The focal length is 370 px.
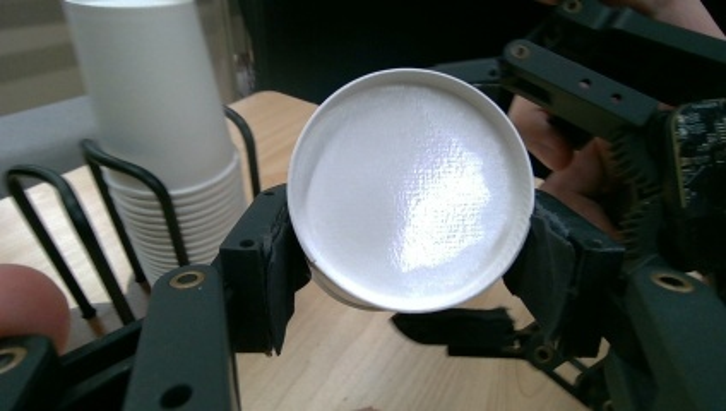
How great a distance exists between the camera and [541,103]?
134 millimetres

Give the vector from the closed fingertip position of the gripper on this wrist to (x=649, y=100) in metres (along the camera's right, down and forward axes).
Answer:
(0.084, -0.042, 0.006)

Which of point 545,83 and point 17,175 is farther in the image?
point 17,175

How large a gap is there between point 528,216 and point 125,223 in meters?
0.228

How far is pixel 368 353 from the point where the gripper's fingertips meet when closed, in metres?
0.167

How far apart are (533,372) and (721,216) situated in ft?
0.596

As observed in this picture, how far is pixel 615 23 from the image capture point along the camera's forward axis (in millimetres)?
131

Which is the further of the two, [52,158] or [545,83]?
[52,158]

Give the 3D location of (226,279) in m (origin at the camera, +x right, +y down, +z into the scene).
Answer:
(-0.027, 0.015, 0.074)

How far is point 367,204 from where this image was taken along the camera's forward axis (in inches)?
3.38

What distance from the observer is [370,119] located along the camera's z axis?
88mm

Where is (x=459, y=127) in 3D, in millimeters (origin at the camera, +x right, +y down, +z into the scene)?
(23, -18, 88)

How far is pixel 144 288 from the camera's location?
0.881ft

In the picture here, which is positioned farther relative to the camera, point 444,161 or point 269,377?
point 269,377

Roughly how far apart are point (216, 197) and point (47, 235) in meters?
0.096

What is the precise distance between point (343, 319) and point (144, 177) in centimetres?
16.2

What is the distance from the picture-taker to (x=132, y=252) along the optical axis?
0.260 metres

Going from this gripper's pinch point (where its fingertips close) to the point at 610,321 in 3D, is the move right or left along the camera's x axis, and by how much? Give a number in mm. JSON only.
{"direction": "right", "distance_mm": 36}

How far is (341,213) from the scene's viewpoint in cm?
8.6

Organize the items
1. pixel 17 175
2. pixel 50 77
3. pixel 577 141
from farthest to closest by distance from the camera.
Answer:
1. pixel 50 77
2. pixel 17 175
3. pixel 577 141

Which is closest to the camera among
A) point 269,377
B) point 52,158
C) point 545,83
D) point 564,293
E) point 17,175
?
point 564,293

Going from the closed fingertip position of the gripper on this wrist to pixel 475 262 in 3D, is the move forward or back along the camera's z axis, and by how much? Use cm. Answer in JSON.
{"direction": "back", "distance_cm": 3.0}

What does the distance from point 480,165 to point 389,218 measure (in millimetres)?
25

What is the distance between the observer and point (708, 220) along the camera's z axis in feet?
0.341

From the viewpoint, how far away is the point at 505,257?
8.3cm

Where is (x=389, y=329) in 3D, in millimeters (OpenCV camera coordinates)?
(19, 89, 267)

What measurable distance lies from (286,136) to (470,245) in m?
0.433
